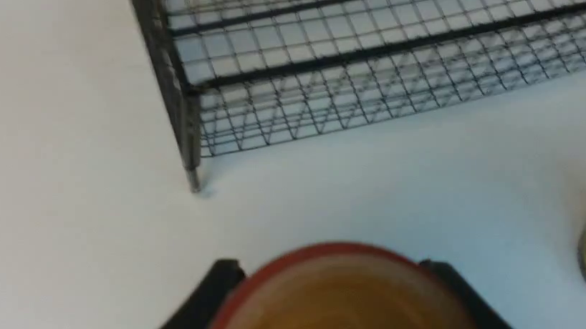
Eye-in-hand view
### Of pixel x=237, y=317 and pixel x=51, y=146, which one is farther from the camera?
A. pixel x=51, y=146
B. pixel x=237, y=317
A

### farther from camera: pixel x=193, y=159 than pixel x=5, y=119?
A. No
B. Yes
A

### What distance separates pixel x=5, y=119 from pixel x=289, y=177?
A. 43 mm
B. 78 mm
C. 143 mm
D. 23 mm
C

